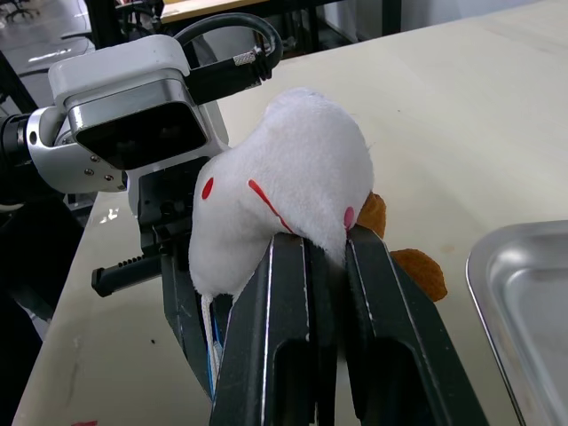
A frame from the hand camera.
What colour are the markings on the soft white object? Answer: Red and pink
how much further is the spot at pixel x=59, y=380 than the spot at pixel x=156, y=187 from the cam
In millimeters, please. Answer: Approximately 58 mm
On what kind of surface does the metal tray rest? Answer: A cream-coloured tabletop
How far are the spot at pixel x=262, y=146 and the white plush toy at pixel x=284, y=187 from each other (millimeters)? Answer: Approximately 15 mm
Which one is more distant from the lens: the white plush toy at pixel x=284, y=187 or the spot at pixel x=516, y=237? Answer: The spot at pixel x=516, y=237
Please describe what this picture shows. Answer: Black gripper fingers hold a white plush object with red markings above a pale table, with another robotic arm on the left and part of a metal tray on the right.
